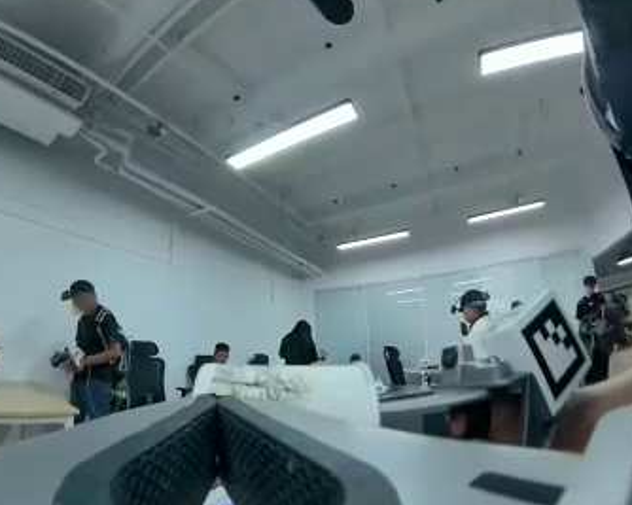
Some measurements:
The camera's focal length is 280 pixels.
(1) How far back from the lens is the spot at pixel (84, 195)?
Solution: ~86.0 inches.
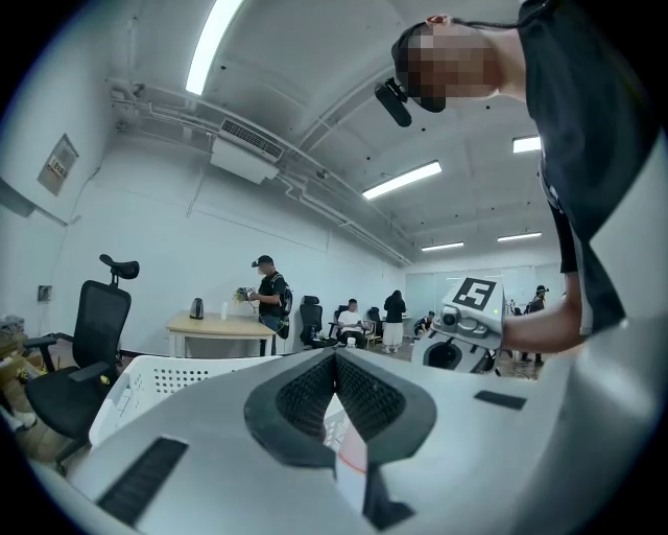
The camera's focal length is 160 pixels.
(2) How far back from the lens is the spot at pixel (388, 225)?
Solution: ~182.8 inches.
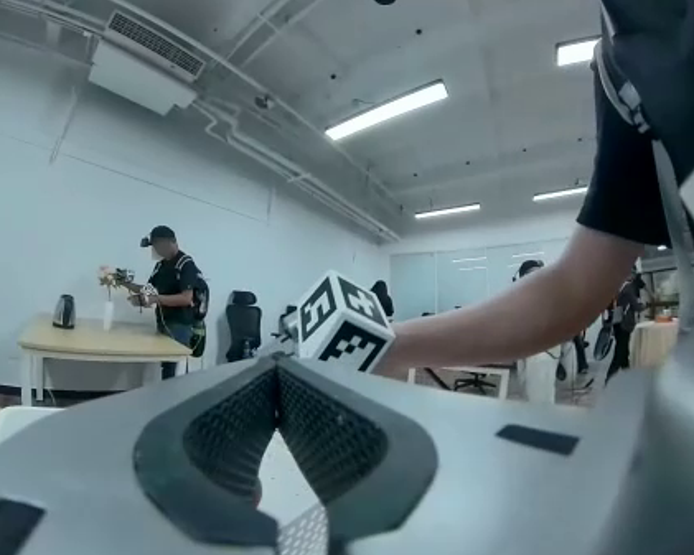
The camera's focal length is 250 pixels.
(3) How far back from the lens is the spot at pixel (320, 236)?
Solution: ~167.5 inches.
